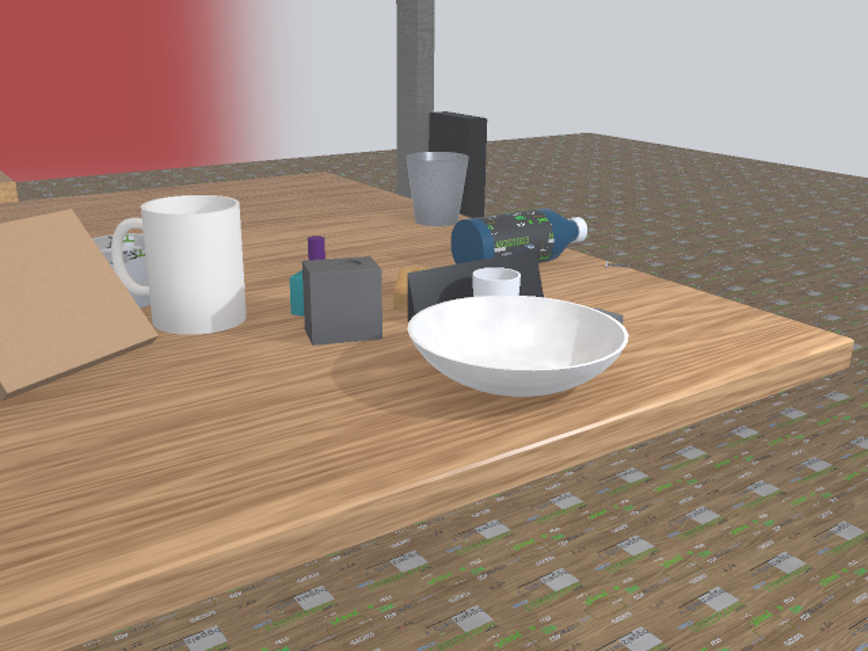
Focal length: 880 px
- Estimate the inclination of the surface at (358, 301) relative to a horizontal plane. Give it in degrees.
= 90
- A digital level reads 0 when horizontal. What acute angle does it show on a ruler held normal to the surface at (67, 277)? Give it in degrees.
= 44
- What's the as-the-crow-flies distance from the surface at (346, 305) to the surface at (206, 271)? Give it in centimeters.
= 13.0
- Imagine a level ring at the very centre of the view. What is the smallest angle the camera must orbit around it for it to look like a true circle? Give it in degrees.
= 70
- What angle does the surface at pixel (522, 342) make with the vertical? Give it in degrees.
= 59
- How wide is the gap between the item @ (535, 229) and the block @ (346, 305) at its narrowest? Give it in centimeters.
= 18.2
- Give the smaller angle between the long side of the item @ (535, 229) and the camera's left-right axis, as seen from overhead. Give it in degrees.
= 34
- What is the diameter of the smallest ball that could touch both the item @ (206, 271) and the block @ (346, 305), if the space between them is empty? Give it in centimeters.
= 6.4
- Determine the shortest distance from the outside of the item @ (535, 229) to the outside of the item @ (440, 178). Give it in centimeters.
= 17.1
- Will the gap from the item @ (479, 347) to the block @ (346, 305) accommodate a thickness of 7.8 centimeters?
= nope
